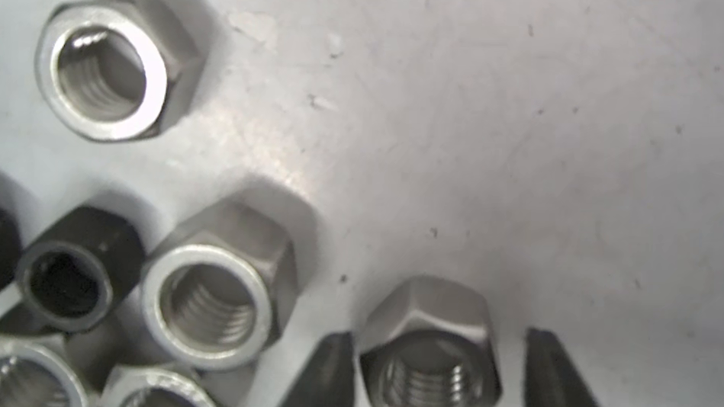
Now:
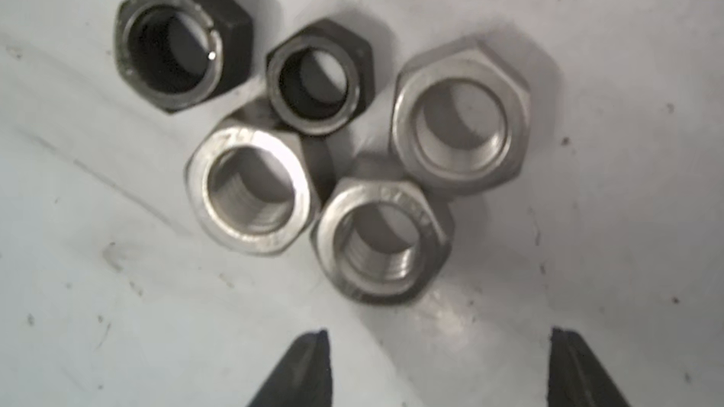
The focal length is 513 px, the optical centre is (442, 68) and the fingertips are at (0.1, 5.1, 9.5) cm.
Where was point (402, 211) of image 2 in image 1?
[176, 392]
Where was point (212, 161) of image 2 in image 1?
out of view
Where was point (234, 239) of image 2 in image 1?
out of view
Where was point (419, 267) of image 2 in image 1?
out of view
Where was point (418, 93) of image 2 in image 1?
[159, 283]
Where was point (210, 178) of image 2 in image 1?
out of view
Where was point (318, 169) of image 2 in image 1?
[89, 362]
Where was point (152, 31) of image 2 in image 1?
out of view
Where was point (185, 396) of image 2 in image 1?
out of view
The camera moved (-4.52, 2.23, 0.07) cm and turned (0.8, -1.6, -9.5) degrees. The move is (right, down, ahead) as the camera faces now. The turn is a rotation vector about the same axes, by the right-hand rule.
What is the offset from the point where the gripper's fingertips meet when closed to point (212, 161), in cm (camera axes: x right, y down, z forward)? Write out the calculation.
Same point in image 1: out of view, so can't triangulate
Depth by eye ≈ 9.2 cm
Right of the camera ≈ -4.1 cm
Down from the camera ≈ 1.5 cm
From the fingertips = (right, down, depth) − fingertips = (-4.1, 1.5, 9.2) − (0.1, 5.1, 9.5) = (-4.2, -3.6, -0.3) cm
Would the fingertips close on that exact spot? no
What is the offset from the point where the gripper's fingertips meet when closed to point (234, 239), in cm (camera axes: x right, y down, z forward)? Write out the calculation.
Same point in image 1: out of view, so can't triangulate
Depth by eye ≈ 9.5 cm
Right of the camera ≈ -3.8 cm
Down from the camera ≈ 2.9 cm
From the fingertips = (right, down, depth) − fingertips = (-3.8, 2.9, 9.5) − (0.1, 5.1, 9.5) = (-3.9, -2.2, 0.0) cm
Would the fingertips close on that exact spot? no
